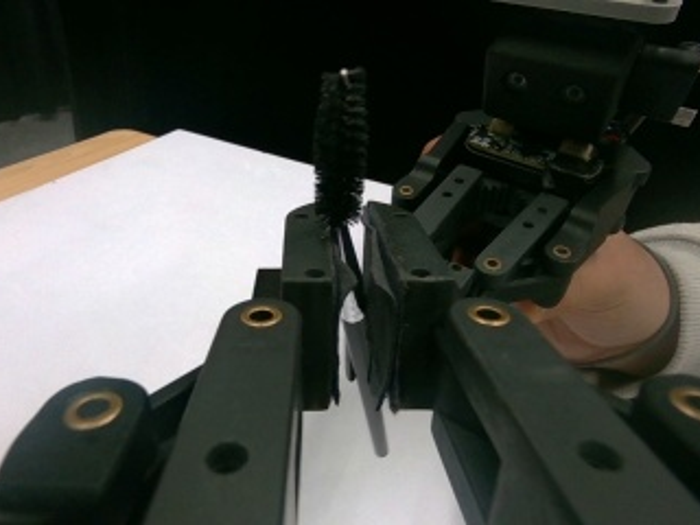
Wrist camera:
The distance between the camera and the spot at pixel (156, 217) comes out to 41.8 centimeters.
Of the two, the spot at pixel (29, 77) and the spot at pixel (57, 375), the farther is the spot at pixel (29, 77).
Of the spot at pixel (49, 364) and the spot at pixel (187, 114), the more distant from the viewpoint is the spot at pixel (187, 114).
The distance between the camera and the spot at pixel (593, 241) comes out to 15.8 centimeters.
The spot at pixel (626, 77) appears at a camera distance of 16.0 centimeters.
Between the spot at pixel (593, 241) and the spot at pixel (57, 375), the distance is 27.4 centimeters.
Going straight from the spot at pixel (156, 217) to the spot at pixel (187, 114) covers 92.2 centimeters.
